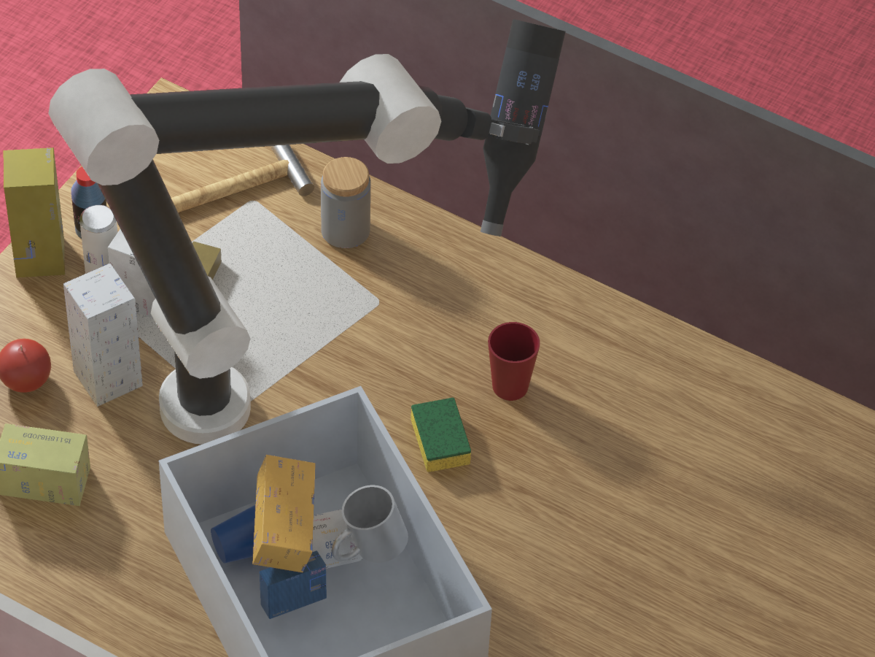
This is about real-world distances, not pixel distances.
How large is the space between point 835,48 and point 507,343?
1.670m

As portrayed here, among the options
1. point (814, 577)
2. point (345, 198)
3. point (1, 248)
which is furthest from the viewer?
point (1, 248)

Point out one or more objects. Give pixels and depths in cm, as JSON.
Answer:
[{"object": "box", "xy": [103, 334], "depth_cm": 391.0}, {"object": "mug", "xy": [372, 525], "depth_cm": 378.6}]

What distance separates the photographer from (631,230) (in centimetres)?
446.6

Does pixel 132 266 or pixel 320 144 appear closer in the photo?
pixel 132 266

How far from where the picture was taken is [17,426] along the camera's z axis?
390.0 centimetres

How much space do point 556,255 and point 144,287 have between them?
2.714 ft

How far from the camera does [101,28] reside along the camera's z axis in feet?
17.807

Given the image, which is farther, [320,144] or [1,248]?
[1,248]

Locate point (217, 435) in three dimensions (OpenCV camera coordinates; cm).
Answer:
(-31.2, 15.2, 397.1)

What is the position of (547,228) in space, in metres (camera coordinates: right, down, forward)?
(0.181, -0.164, 4.577)

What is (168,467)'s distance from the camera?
3752 millimetres

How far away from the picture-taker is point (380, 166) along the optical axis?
4.704 metres

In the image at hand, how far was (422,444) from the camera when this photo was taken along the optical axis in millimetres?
3962

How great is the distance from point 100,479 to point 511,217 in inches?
38.51

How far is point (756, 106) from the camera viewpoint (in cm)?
413.9

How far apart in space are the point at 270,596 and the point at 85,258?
0.677 m

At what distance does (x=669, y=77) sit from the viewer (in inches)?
164.20
